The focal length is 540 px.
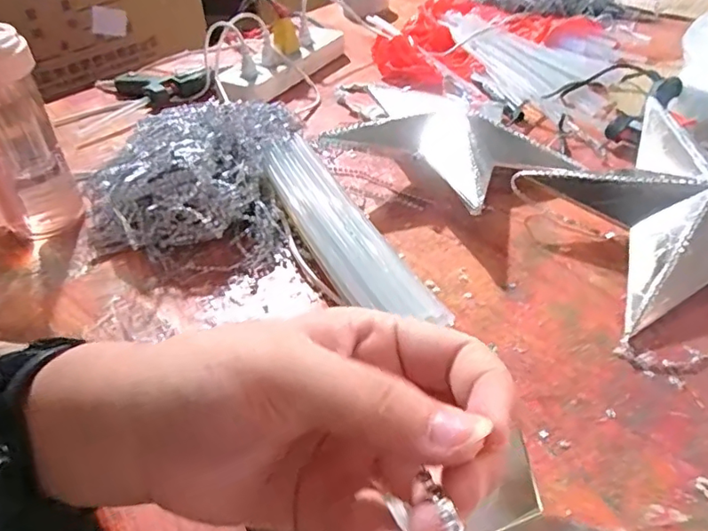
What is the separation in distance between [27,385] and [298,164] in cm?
37.4

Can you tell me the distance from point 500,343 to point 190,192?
0.281 m

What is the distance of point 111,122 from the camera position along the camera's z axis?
2.264ft

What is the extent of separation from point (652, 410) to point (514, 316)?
108 millimetres

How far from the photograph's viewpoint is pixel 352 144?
1.734 feet

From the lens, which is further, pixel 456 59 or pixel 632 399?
pixel 456 59

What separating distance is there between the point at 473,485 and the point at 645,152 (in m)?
0.445

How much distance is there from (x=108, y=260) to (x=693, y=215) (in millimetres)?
481

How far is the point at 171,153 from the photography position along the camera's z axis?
47.5 cm

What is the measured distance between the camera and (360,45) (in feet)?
3.036

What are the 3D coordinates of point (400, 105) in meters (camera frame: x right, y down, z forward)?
(0.051, -0.179, 0.610)

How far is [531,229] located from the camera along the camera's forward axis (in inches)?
19.29

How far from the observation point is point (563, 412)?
13.67 inches

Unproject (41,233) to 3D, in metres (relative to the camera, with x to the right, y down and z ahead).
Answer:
(-0.299, -0.030, 0.515)

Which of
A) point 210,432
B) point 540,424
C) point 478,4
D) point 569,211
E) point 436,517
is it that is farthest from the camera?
point 478,4

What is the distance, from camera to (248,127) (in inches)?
20.90

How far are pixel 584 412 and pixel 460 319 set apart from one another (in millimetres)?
106

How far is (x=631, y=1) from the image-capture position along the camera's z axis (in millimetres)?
925

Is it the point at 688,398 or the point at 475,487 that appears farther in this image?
the point at 688,398

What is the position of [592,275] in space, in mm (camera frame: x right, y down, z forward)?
(191, 8, 438)

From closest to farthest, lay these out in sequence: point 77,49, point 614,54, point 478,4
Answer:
point 614,54 → point 478,4 → point 77,49

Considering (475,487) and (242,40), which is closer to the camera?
(475,487)

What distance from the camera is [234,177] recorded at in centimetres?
49.9
